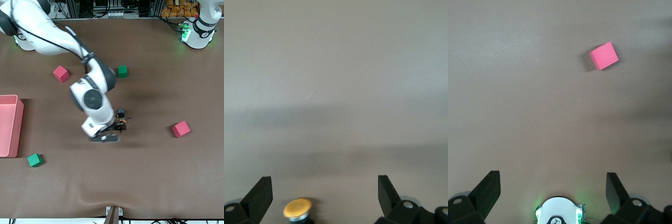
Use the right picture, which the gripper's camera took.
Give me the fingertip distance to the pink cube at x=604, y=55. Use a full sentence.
Measured at the fingertips, my distance to the pink cube at x=604, y=55 is 439 mm.
